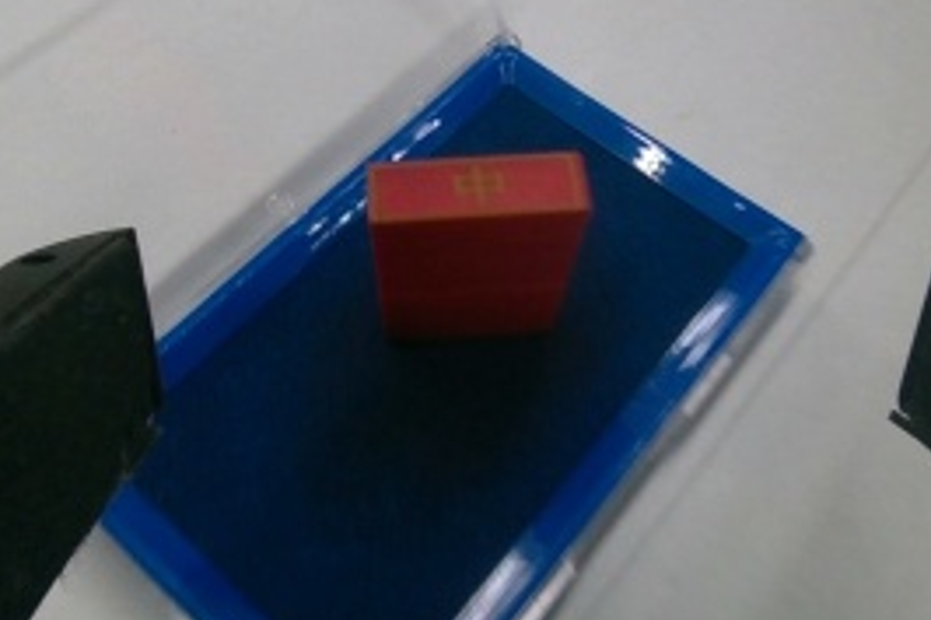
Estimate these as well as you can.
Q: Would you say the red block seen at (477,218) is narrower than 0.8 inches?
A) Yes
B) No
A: B)
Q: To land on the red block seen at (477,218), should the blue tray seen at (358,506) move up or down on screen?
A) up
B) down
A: A)
